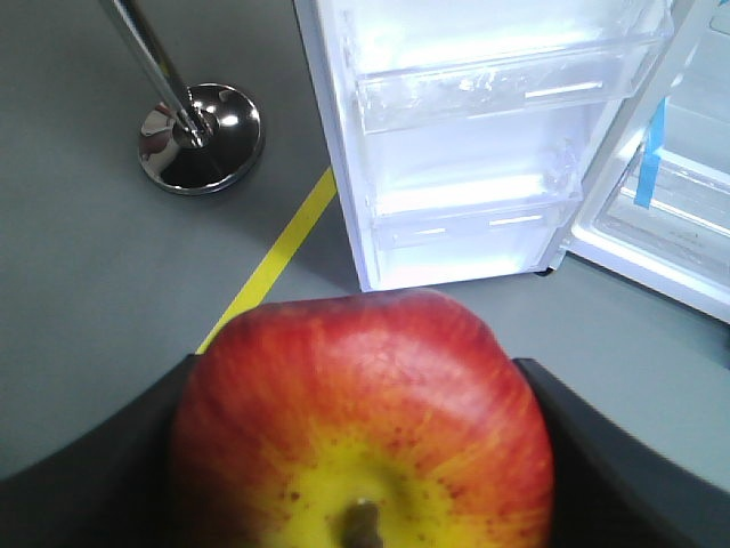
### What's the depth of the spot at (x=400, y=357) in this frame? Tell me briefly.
Looking through the camera, the spot at (x=400, y=357) is about 0.09 m away.

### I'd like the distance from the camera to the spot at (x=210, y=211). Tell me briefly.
The spot at (x=210, y=211) sits 1.32 m from the camera.

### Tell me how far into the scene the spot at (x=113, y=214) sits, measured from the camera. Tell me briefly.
From the lens, the spot at (x=113, y=214) is about 1.34 m away.

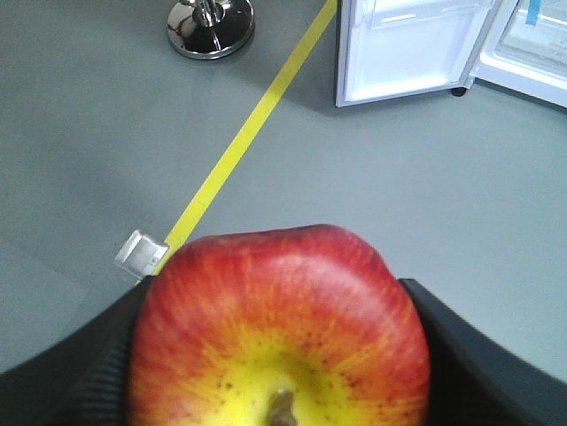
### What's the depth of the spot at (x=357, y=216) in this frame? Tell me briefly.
Looking through the camera, the spot at (x=357, y=216) is about 1.19 m away.

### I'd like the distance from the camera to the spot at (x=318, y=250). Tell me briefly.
The spot at (x=318, y=250) sits 0.10 m from the camera.

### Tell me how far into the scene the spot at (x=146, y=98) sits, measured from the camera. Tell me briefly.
From the lens, the spot at (x=146, y=98) is about 1.44 m away.

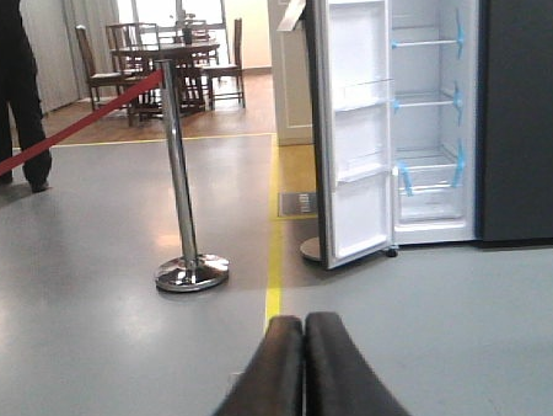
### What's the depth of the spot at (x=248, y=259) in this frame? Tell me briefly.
Looking through the camera, the spot at (x=248, y=259) is about 2.60 m away.

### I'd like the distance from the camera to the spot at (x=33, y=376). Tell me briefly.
The spot at (x=33, y=376) sits 1.86 m from the camera.

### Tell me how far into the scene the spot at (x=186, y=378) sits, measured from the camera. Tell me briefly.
From the lens, the spot at (x=186, y=378) is about 1.76 m away.

